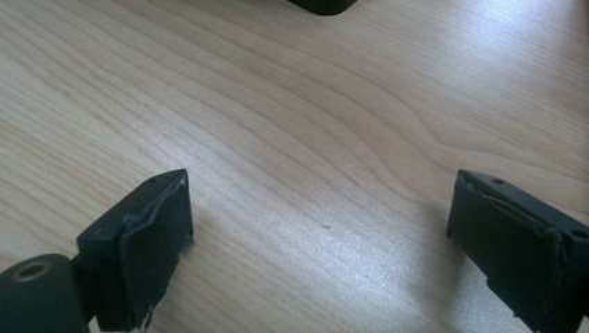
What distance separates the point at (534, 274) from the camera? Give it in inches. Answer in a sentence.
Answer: Looking through the camera, the point at (534, 274) is about 2.4 in away.
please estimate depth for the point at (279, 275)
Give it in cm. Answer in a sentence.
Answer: The range from the camera to the point at (279, 275) is 9.7 cm.
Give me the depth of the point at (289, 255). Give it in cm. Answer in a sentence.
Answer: From the viewpoint of this photo, the point at (289, 255) is 9.9 cm away.
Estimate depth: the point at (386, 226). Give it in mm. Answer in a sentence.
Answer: The depth of the point at (386, 226) is 104 mm.
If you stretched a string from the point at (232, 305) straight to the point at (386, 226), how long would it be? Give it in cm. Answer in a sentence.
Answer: The Euclidean distance from the point at (232, 305) to the point at (386, 226) measures 5.7 cm.
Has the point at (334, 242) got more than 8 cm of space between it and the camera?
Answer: yep
